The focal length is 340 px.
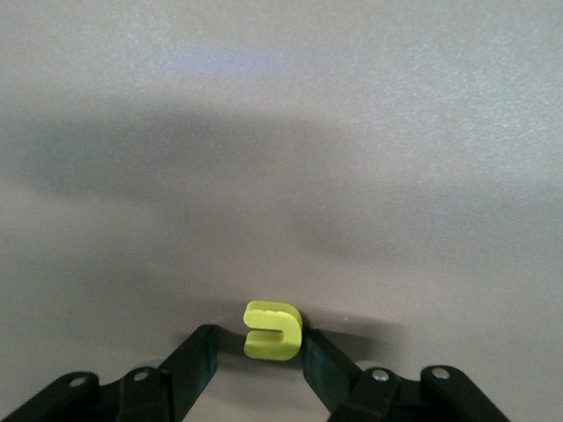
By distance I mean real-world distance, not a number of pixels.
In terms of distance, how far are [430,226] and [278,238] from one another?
5.9 centimetres

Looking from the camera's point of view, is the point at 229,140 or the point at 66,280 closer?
the point at 229,140

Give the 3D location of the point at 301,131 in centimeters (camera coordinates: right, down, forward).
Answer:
(0.7, -3.0, 12.6)

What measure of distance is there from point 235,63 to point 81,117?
0.212 ft

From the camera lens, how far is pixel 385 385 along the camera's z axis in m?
0.10

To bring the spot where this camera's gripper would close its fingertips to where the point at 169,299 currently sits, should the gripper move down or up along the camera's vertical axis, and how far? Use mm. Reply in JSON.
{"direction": "up", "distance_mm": 22}

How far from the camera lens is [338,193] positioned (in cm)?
13.0

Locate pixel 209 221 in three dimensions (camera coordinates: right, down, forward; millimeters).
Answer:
(-30, 4, 138)

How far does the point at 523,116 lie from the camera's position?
0.12 metres

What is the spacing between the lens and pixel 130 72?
12.6 cm

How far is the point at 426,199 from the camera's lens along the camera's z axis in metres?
0.13

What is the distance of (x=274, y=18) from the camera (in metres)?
0.12

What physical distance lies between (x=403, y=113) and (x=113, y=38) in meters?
0.11

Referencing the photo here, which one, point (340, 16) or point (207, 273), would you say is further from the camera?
point (207, 273)

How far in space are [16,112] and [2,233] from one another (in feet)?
0.18

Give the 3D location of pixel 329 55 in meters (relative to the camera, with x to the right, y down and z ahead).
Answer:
(0.016, -0.055, 0.119)

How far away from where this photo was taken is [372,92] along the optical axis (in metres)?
0.12

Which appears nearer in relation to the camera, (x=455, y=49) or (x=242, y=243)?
(x=455, y=49)

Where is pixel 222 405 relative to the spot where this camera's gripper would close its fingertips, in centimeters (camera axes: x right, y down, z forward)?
(-1.8, 3.2, -0.4)

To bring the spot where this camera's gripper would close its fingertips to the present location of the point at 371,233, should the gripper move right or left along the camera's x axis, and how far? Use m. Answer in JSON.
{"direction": "right", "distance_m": 0.045}

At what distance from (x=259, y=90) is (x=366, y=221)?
0.207ft

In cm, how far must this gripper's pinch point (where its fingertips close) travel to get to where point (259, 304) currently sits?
3.1

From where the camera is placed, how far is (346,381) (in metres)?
0.11

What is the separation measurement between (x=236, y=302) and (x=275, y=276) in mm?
22

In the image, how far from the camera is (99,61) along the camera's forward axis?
0.13m
